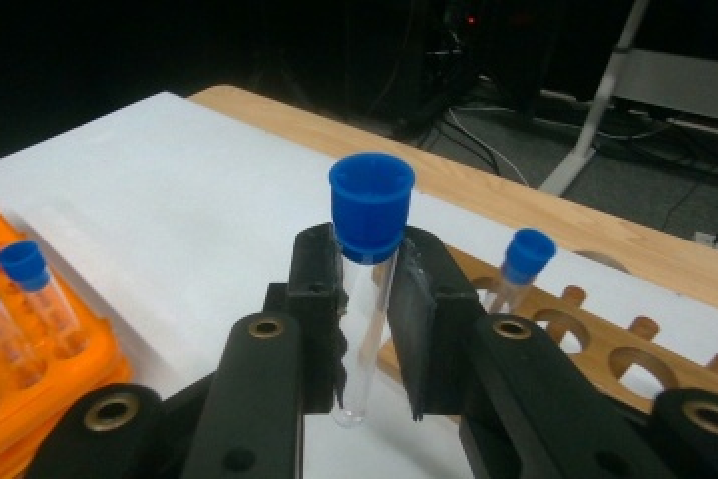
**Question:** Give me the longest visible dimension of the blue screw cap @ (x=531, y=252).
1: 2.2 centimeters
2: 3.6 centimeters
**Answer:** 1

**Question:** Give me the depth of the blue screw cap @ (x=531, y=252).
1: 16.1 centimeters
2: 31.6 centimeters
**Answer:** 1

